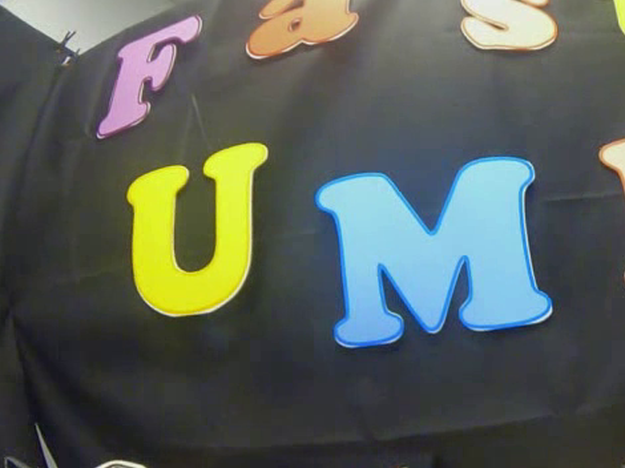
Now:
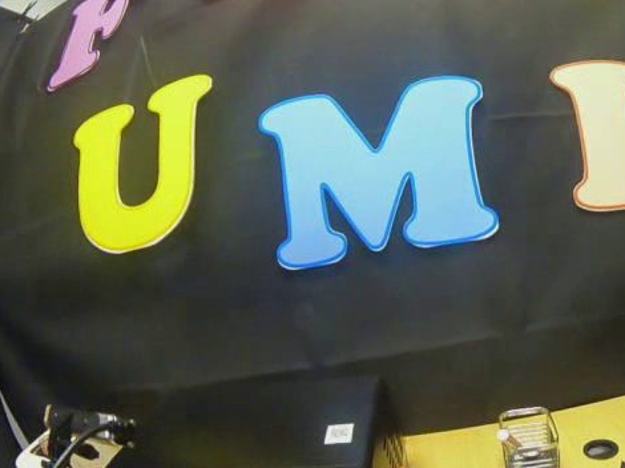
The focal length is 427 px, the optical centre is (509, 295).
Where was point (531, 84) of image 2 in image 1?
[580, 163]
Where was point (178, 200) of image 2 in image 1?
[236, 270]
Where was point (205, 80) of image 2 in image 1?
[261, 149]
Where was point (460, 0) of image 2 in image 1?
[508, 74]
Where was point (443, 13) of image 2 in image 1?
[492, 89]
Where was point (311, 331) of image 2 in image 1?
[367, 406]
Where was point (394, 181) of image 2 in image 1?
[450, 264]
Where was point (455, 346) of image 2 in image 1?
[509, 424]
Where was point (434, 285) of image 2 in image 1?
[489, 366]
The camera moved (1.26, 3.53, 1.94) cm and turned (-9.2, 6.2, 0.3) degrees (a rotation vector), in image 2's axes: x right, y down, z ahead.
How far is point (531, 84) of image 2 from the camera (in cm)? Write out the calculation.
Match in image 1: (580, 163)
Lens distortion: too large to triangulate
Depth ≈ 61.3 cm
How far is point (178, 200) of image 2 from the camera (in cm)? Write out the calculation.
Match in image 1: (236, 270)
Lens distortion: too large to triangulate
Depth ≈ 51.3 cm
